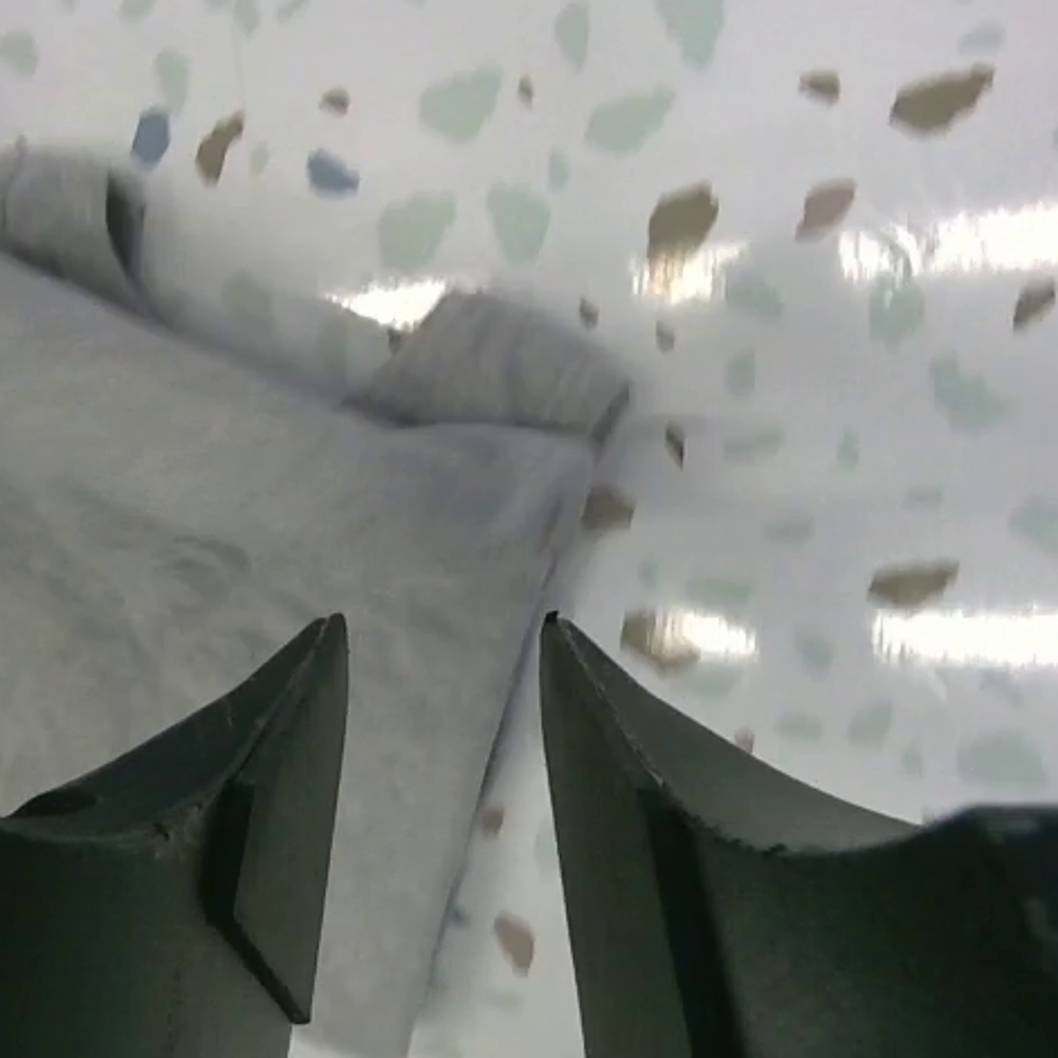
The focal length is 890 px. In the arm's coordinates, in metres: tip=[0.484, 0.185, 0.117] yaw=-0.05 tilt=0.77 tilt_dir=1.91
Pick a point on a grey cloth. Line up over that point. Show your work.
Grey cloth: at (133, 508)
Where the gripper would land: (555, 548)
Error right in the image ≈ -0.125 m
Error up in the image ≈ 0.005 m
Image right, in the arm's axes = (cos(yaw), sin(yaw)) = (cos(-0.05), sin(-0.05)) = (0.999, -0.050)
Image up, in the arm's axes = (-sin(yaw), cos(yaw)) = (0.050, 0.999)
Move = error right · image right + error up · image up = -0.125 · (0.999, -0.050) + 0.005 · (0.050, 0.999) = (-0.125, 0.011) m
New position = tip + move = (0.484, 0.185) + (-0.125, 0.011) = (0.359, 0.196) m
Distance to move = √((-0.125)² + 0.011²) = 0.125 m
Lined up before the move (within 0.02 m)? 0.125 ≥ 0.02, so no
